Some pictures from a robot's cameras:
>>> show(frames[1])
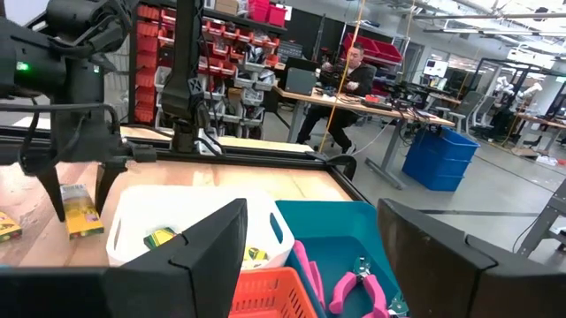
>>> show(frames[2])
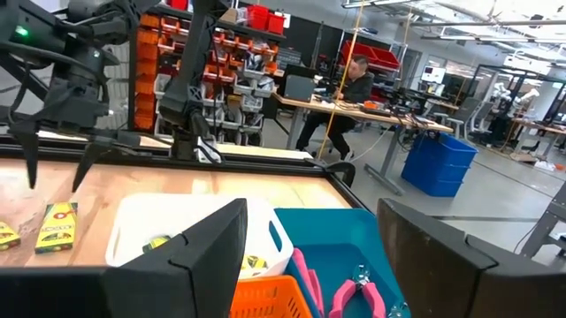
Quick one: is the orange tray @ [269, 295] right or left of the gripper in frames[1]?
left

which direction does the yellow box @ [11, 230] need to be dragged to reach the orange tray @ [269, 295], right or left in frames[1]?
right

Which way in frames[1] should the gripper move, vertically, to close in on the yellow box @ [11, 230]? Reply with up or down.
down

